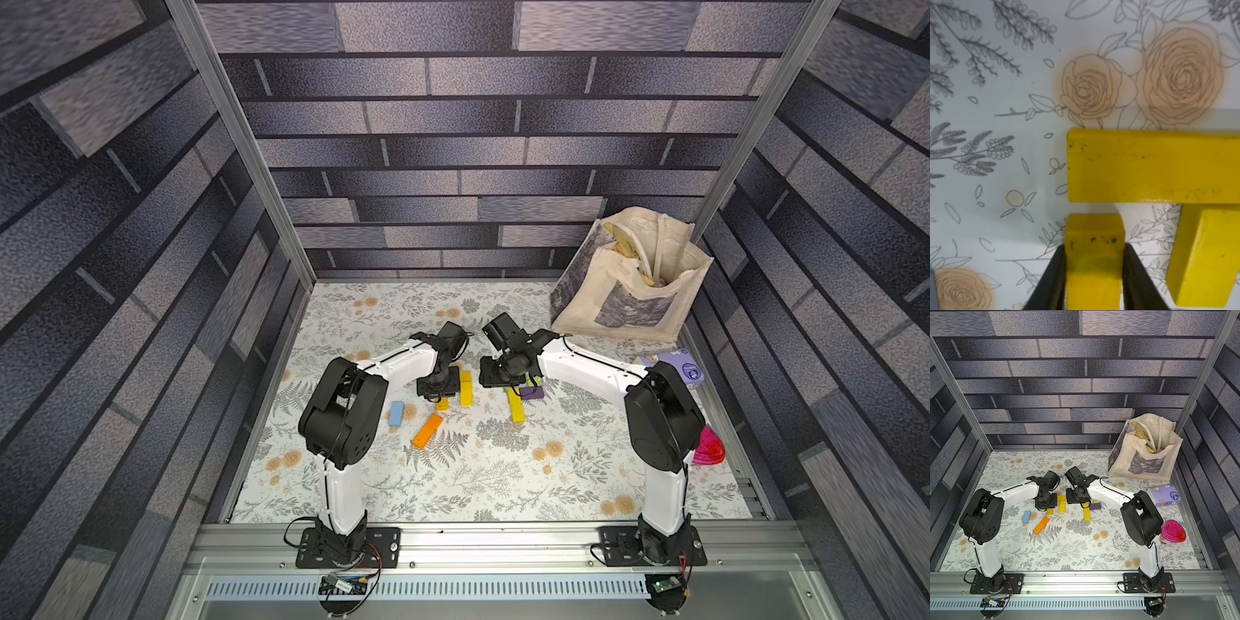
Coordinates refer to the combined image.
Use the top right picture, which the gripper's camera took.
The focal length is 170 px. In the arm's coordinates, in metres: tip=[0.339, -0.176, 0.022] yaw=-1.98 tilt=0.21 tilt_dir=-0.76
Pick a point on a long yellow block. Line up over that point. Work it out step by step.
Long yellow block: at (1168, 166)
Where the gripper would land: (1091, 253)
Gap right in the image ~ 0.033 m
Gap up in the image ~ 0.049 m
Image right, in the arm's axes = (cos(yaw), sin(yaw)) = (cos(-1.98), sin(-1.98)) = (-0.398, -0.917)
Image up, in the arm's axes = (-sin(yaw), cos(yaw)) = (0.917, -0.398)
Move = gap right * image right + gap up * image up = 0.033 * (-0.398, -0.917) + 0.049 * (0.917, -0.398) = (0.032, -0.050) m
Target = tip + move = (0.339, -0.176) + (0.032, -0.050) = (0.371, -0.226) m
Distance to move = sqrt(0.032**2 + (-0.050)**2) = 0.059 m
Lined up before moving (within 0.02 m)? 0.059 >= 0.02, so no
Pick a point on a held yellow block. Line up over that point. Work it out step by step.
Held yellow block: at (1094, 230)
Where the gripper would land: (1091, 253)
Gap right in the image ~ 0.001 m
Gap up in the image ~ 0.018 m
Image right, in the arm's axes = (cos(yaw), sin(yaw)) = (cos(-1.98), sin(-1.98)) = (-0.398, -0.917)
Image up, in the arm's axes = (-sin(yaw), cos(yaw)) = (0.917, -0.398)
Move = gap right * image right + gap up * image up = 0.001 * (-0.398, -0.917) + 0.018 * (0.917, -0.398) = (0.016, -0.008) m
Target = tip + move = (0.339, -0.176) + (0.016, -0.008) = (0.355, -0.184) m
Distance to move = sqrt(0.016**2 + (-0.008)**2) = 0.018 m
Lined up before moving (within 0.02 m)? 0.018 < 0.02, so yes
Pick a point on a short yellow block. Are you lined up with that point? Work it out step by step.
Short yellow block: at (1212, 257)
Where the gripper would land: (1091, 253)
Gap right in the image ~ 0.062 m
Gap up in the image ~ 0.001 m
Image right, in the arm's axes = (cos(yaw), sin(yaw)) = (cos(-1.98), sin(-1.98)) = (-0.398, -0.917)
Image up, in the arm's axes = (-sin(yaw), cos(yaw)) = (0.917, -0.398)
Move = gap right * image right + gap up * image up = 0.062 * (-0.398, -0.917) + 0.001 * (0.917, -0.398) = (-0.024, -0.057) m
Target = tip + move = (0.339, -0.176) + (-0.024, -0.057) = (0.315, -0.233) m
Distance to move = sqrt((-0.024)**2 + (-0.057)**2) = 0.062 m
Lined up (within 0.02 m)? 0.062 >= 0.02, so no
